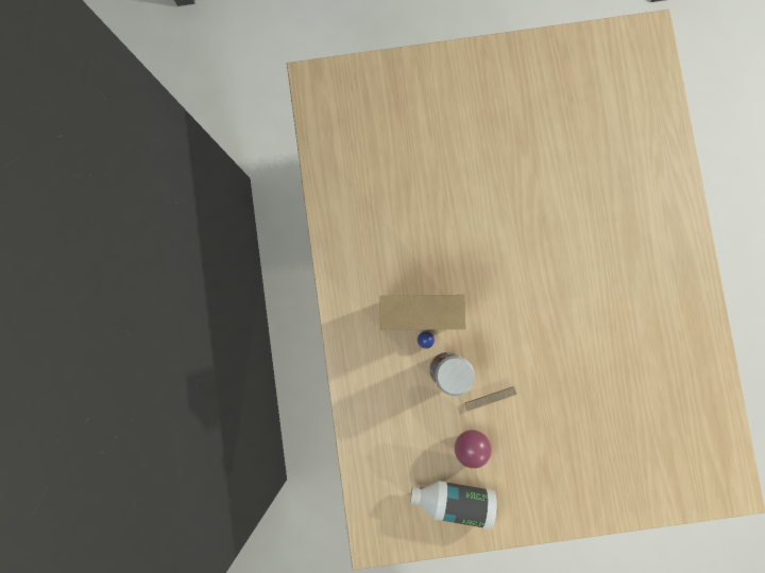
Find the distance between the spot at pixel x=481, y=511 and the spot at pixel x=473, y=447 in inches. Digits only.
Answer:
4.3
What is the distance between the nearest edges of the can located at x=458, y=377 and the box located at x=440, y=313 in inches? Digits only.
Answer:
1.8
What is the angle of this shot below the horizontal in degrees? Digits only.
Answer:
86
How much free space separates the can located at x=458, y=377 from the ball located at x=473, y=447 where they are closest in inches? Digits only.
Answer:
3.1
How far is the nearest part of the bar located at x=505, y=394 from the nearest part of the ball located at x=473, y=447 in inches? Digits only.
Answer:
1.3
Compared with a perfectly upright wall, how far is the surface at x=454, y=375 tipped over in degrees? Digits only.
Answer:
90
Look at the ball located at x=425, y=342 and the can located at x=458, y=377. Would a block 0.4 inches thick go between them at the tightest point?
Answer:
Yes.
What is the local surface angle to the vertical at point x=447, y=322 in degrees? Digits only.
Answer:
90
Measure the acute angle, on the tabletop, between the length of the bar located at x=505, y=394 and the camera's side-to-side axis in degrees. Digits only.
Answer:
19
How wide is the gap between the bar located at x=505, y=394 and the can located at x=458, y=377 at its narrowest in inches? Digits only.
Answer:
1.4
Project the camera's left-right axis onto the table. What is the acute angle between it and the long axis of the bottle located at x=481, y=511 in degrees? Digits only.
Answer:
9
